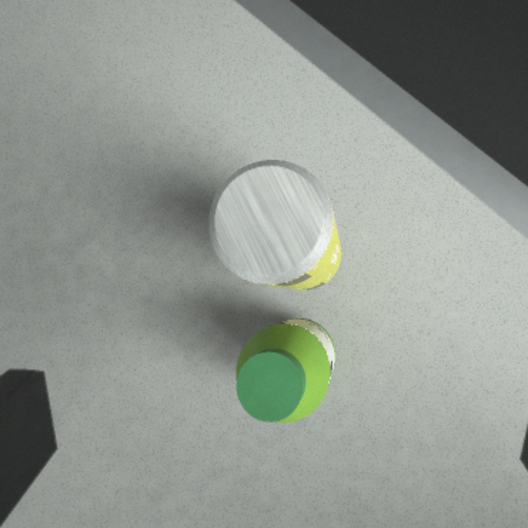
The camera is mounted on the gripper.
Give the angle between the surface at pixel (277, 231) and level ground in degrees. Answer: 0 degrees.
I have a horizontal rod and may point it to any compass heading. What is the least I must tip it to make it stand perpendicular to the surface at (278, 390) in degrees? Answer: 90 degrees.
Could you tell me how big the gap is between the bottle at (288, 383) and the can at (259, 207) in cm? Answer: 2.0 cm.
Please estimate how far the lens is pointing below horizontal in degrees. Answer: 77 degrees.
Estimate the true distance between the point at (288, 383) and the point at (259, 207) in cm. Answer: 7.8 cm.
